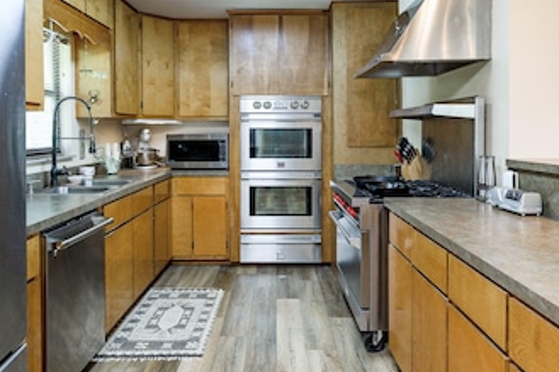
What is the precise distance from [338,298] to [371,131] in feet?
4.95

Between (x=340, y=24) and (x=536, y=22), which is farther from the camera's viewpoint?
(x=340, y=24)

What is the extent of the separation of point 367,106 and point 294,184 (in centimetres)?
101

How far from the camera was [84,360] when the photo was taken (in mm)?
2496

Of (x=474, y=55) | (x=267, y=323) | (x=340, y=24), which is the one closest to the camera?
(x=474, y=55)

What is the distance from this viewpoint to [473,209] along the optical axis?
226 cm

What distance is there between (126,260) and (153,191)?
0.83 metres

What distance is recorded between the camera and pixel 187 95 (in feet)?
15.0

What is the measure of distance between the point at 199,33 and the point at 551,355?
13.7ft

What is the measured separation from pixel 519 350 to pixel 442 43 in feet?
5.92

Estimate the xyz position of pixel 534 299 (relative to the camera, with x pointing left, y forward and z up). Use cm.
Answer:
(-62, 115, -27)

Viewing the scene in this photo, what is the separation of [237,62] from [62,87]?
5.19 feet

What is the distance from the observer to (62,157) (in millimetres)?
3472

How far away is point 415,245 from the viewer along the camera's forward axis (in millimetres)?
2111

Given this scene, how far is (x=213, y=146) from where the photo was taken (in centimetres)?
458

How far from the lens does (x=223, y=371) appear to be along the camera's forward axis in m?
2.58

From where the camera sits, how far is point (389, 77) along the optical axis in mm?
3791

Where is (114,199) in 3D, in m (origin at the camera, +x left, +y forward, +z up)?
(1.00, 2.83, -0.07)

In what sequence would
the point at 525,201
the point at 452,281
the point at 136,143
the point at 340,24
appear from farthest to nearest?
the point at 136,143 → the point at 340,24 → the point at 525,201 → the point at 452,281

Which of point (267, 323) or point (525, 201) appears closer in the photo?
point (525, 201)

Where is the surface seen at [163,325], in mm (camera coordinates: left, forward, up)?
(759, 3159, -893)

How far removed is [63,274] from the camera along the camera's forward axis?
218 cm

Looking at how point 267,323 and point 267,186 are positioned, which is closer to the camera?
point 267,323
